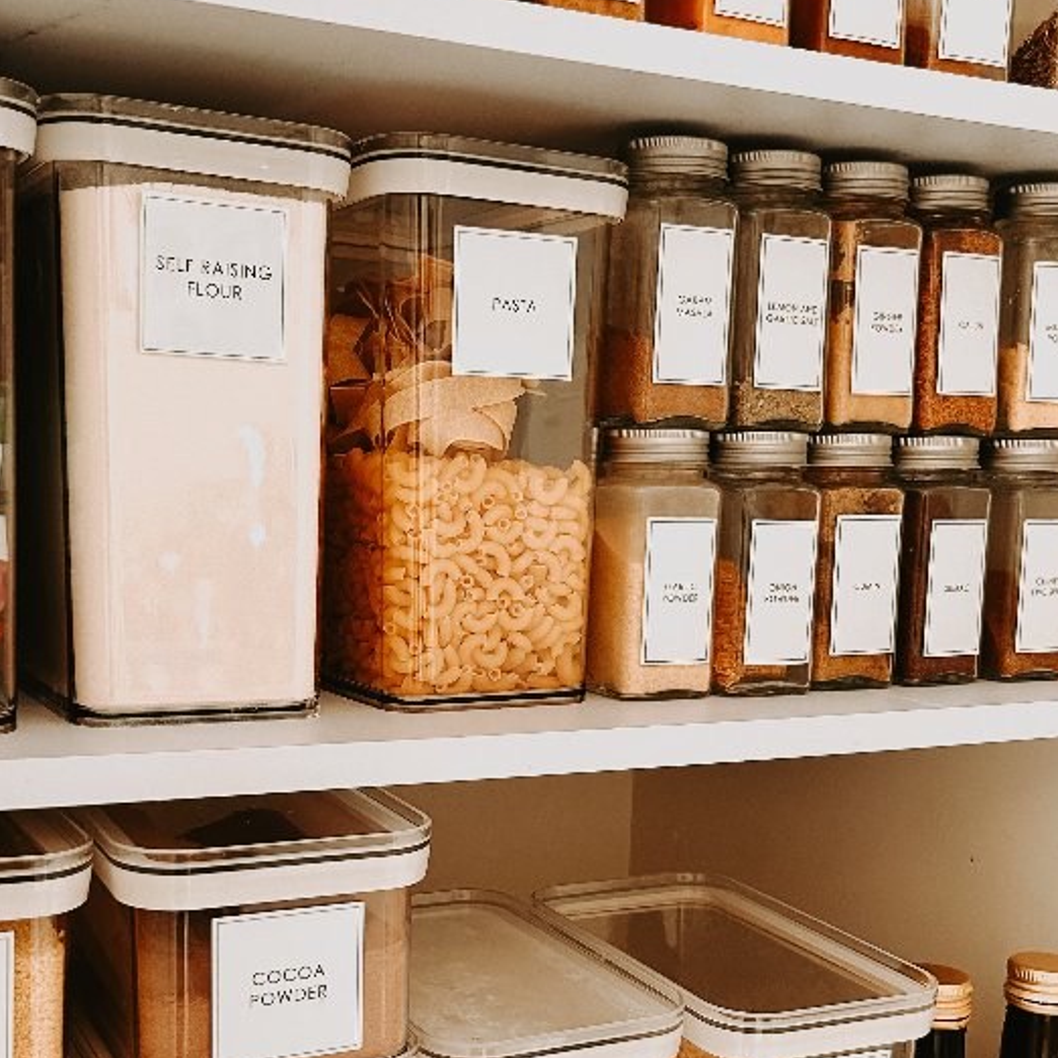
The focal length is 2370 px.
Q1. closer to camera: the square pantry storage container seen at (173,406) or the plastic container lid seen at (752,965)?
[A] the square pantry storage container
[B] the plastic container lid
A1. [A]

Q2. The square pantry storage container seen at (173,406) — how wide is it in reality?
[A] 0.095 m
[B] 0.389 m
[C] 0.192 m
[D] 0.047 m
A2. [A]

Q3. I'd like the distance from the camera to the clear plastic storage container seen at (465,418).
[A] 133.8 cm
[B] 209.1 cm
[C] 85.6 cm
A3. [C]

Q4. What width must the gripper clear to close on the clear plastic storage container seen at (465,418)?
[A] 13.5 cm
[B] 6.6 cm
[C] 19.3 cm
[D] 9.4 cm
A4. [D]

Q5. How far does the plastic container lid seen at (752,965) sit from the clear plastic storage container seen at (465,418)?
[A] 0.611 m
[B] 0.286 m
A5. [B]

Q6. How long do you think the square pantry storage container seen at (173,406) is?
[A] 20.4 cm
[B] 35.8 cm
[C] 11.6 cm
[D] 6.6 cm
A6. [A]

